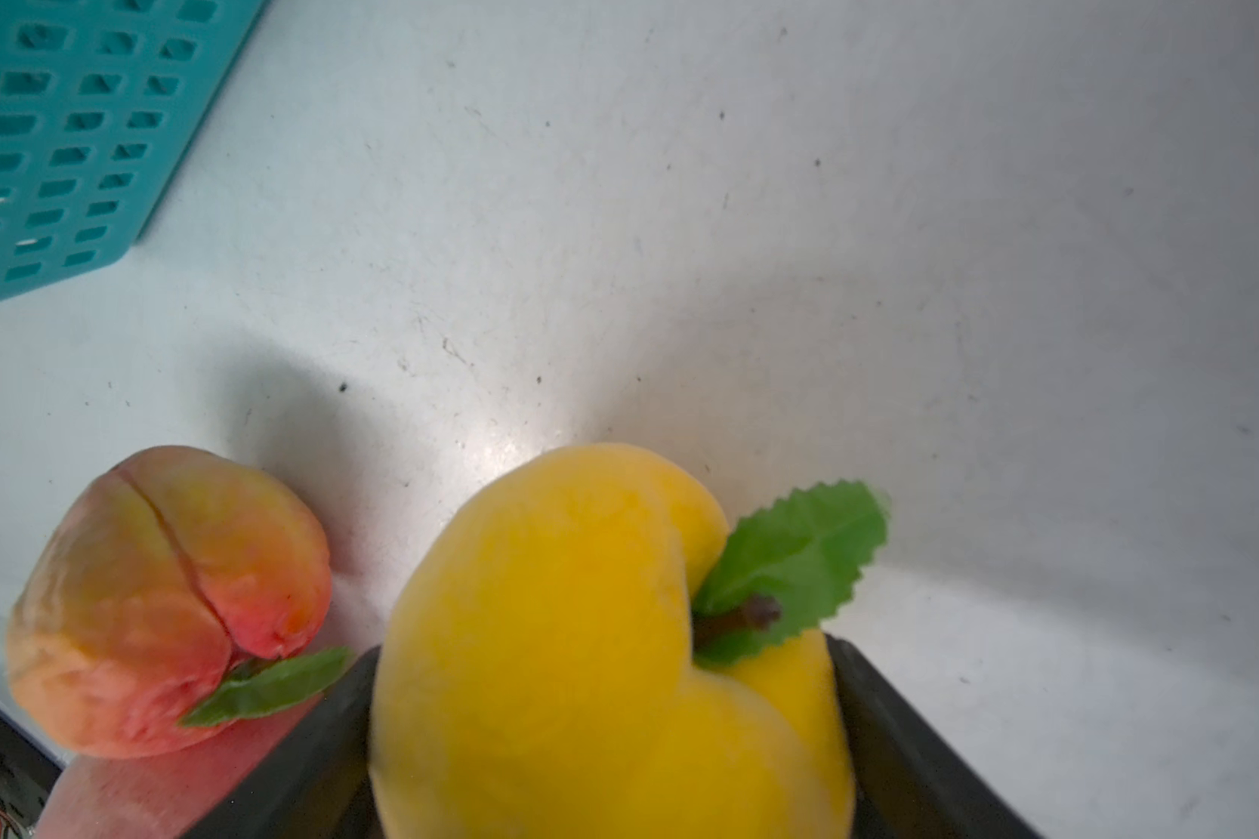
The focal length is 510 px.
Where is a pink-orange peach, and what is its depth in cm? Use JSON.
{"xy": [180, 576], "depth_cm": 12.2}
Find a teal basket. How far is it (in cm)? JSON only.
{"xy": [75, 38], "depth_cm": 9.7}
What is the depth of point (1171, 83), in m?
0.076
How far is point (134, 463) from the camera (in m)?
0.139
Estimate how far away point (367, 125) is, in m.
0.124
